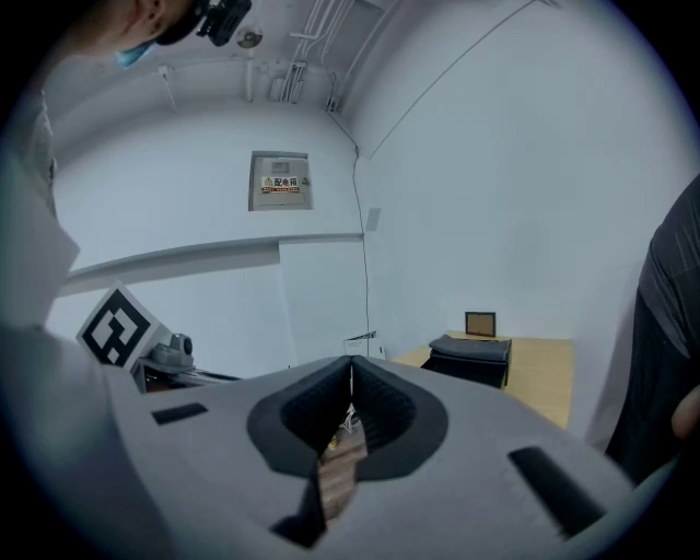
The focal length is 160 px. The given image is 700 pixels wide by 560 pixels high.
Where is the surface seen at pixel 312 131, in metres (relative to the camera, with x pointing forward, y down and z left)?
(1.251, -1.362, 0.361)

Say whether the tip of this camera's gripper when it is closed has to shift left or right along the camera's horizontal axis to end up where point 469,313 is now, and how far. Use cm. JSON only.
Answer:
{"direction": "right", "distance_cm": 59.4}

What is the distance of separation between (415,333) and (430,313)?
0.212m

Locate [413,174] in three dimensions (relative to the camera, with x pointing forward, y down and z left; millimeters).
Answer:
(901, -632, -398)

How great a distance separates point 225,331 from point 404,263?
1.312 meters

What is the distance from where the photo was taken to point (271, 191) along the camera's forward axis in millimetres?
1093

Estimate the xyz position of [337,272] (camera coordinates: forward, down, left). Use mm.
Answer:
(1233, -19, 98)

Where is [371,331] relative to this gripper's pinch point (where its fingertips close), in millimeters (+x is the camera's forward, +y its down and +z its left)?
(1175, 403, -176)

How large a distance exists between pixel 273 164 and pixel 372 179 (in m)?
0.823

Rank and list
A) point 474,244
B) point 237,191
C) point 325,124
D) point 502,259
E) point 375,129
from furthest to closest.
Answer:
point 325,124, point 375,129, point 237,191, point 474,244, point 502,259

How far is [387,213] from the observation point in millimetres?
1179

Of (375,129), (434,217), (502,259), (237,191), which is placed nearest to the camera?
(502,259)

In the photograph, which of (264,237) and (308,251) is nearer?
(264,237)

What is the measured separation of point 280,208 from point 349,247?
60.5cm

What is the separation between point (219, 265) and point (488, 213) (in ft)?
5.190

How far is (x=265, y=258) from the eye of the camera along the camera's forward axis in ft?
3.655

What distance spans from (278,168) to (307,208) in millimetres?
431

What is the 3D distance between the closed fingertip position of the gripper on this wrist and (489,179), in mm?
882

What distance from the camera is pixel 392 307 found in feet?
4.096

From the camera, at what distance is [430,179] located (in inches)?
31.77

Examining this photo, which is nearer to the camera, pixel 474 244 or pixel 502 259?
pixel 502 259

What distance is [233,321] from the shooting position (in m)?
0.968

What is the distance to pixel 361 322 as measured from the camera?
125.8 cm

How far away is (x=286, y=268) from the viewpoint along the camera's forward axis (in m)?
1.085

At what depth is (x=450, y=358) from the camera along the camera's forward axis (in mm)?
438

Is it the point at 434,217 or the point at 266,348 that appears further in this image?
the point at 266,348

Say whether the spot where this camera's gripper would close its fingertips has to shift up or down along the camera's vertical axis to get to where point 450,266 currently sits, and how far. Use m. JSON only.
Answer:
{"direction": "up", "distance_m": 0.101}
